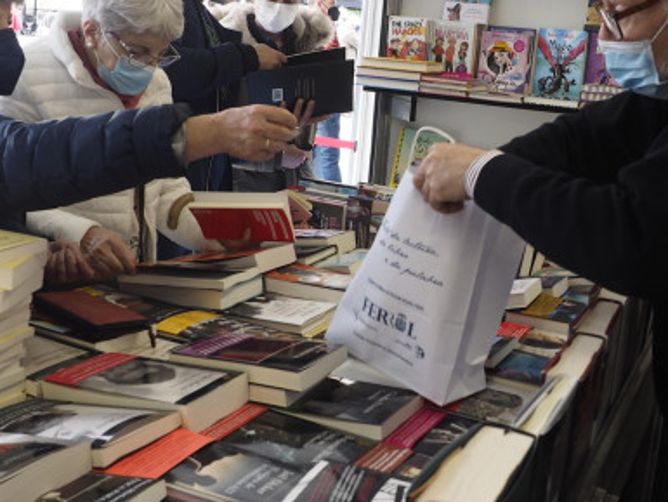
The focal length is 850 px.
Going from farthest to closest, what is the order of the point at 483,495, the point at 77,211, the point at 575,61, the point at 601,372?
the point at 575,61, the point at 77,211, the point at 601,372, the point at 483,495

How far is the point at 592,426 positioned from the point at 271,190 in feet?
5.51

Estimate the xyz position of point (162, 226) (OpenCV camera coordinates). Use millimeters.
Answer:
(-454, -65, 2265)

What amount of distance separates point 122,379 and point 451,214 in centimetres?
56

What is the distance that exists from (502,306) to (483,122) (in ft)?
7.68

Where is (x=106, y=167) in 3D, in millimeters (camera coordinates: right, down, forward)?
(-377, -139, 1422)

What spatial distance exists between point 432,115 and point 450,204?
2.43m

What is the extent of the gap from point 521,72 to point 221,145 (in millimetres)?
2219

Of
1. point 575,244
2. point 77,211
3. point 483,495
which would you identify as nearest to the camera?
point 483,495

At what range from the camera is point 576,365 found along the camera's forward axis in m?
1.58

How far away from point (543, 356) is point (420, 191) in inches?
17.7

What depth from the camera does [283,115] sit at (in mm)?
1547

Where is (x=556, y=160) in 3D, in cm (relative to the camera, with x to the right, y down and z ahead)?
(47, -19, 179)

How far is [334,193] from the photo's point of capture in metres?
2.59

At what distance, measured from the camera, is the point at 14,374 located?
1.31 m

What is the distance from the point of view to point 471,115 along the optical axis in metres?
3.64

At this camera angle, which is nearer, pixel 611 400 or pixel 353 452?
pixel 353 452

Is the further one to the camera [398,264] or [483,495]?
[398,264]

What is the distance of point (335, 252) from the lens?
212 centimetres

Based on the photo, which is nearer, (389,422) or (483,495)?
(483,495)

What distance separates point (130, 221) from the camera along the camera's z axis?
7.21 ft

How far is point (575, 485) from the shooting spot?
1687 mm

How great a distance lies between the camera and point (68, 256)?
178 centimetres
